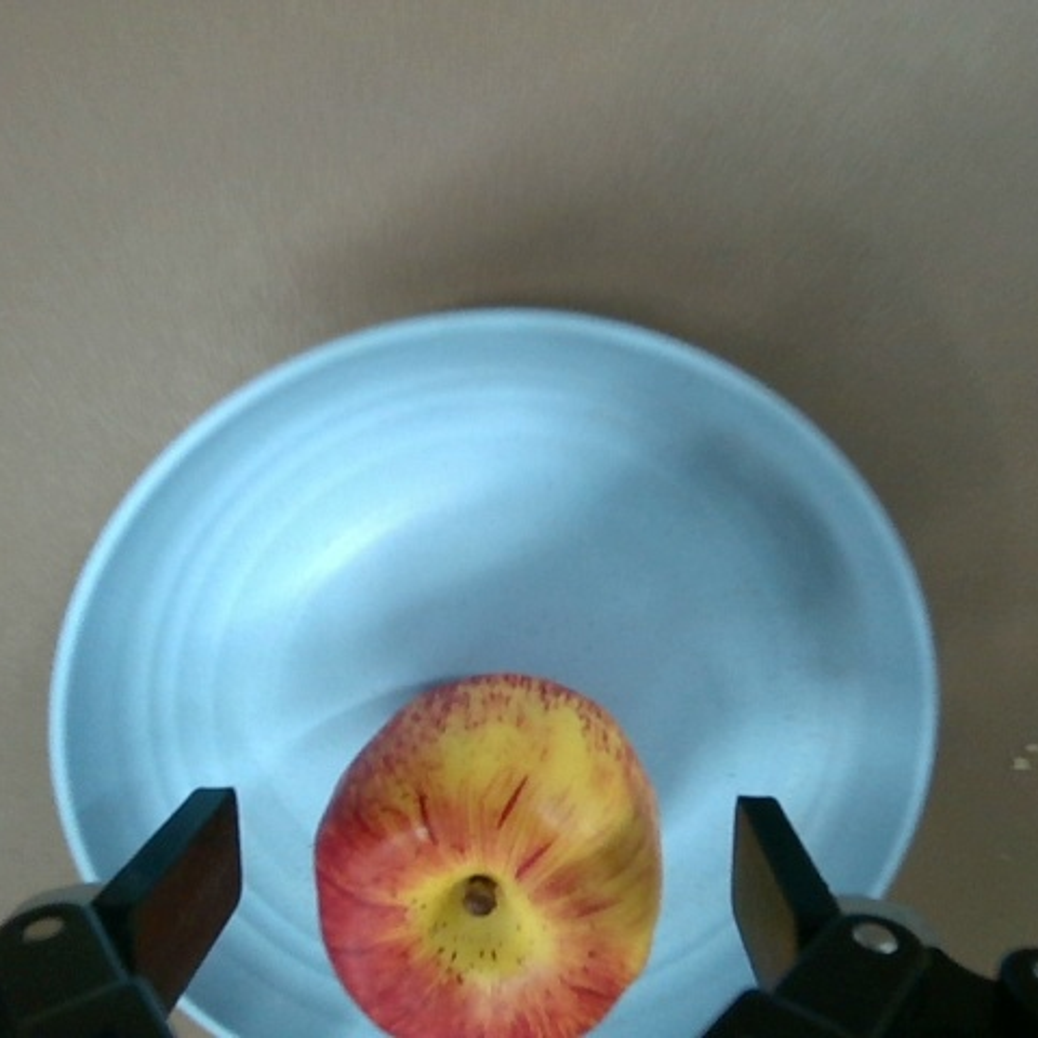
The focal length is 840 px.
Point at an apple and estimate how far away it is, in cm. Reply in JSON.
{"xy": [483, 868], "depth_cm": 15.6}
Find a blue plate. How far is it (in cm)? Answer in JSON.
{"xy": [494, 478], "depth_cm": 19.7}
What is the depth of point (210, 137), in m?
0.178
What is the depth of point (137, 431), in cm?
19.2
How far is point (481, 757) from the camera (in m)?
0.159
